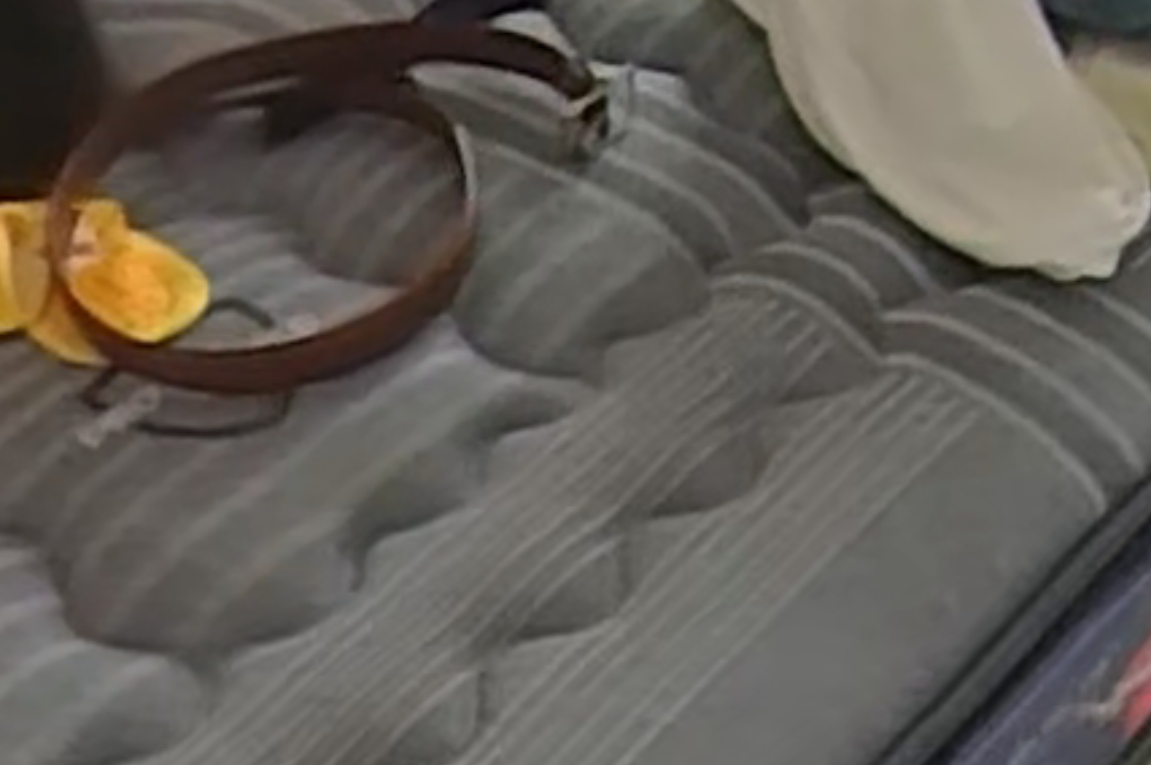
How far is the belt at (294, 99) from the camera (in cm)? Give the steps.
Edges: (70, 315), (581, 60)
Real size ≈ 29.5 cm
Apparent size = sqrt((581 - 70)^2 + (315 - 60)^2) = 571 px
Focal length ≈ 2090 px
Distance = focal length * real size / apparent size = 2090 * 29.5 / 571 = 108.0 cm
